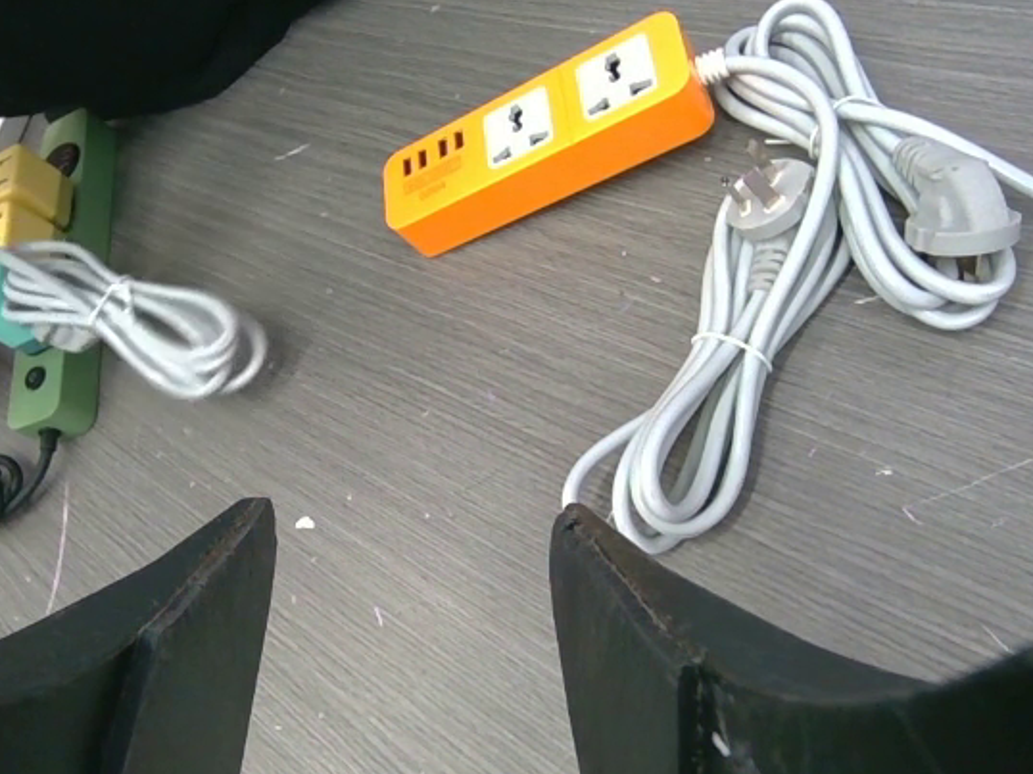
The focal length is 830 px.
[request] If a horizontal line swept down the image from its top edge, which would it touch first, the green power strip at <58, 377> or the orange power strip at <594, 118>?
[reply] the orange power strip
[request] Which direction would be a mistaken instruction for sliding from the green power strip at <58, 377> over to the orange power strip at <594, 118> in this image, left or right?
[reply] left
[request] Suppose the wrist-camera picture is spun 180 degrees. Of the orange power strip at <594, 118> or the green power strip at <58, 377>, which ends up closer to the image's bottom?
[reply] the orange power strip
[request] Would a person facing the camera see the orange power strip at <594, 118> to the right of the green power strip at <58, 377>?
[reply] no
